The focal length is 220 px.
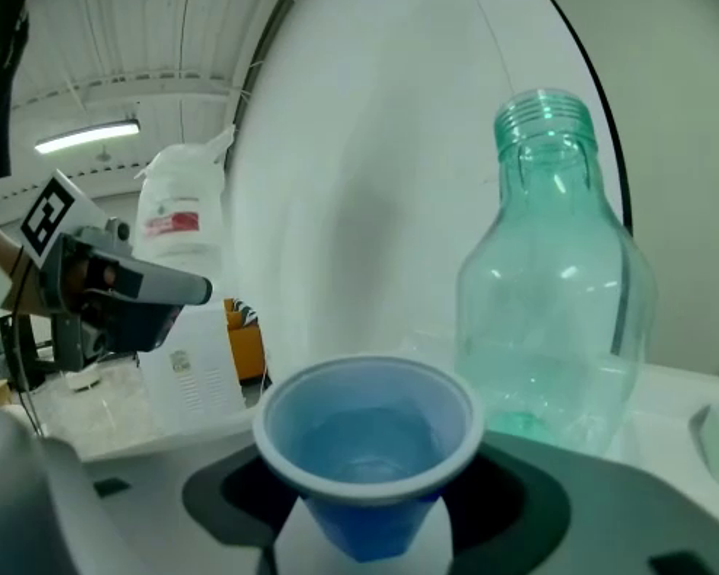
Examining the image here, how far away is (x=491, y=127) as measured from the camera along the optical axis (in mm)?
220

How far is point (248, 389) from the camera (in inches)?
62.55

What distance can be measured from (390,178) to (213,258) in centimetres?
58.4

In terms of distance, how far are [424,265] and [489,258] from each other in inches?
7.40

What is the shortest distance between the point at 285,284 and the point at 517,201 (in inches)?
34.91

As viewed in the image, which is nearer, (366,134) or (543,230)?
(543,230)

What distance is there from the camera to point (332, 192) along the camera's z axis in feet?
1.74

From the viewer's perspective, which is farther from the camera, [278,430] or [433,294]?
[433,294]

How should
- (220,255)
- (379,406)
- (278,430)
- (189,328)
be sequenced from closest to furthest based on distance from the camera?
(278,430) < (379,406) < (189,328) < (220,255)

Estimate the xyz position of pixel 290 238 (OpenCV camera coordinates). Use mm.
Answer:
(-258, -189, 807)

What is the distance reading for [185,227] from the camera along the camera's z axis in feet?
1.80

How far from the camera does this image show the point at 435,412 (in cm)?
7.8

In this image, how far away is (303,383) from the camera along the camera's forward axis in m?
0.08

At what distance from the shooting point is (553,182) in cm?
8.9

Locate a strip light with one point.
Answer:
[86, 137]

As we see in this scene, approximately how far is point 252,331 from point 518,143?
5.891ft

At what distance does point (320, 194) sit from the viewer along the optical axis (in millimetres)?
581

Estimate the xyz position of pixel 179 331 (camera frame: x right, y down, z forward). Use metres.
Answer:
(-0.515, 0.110, 0.519)
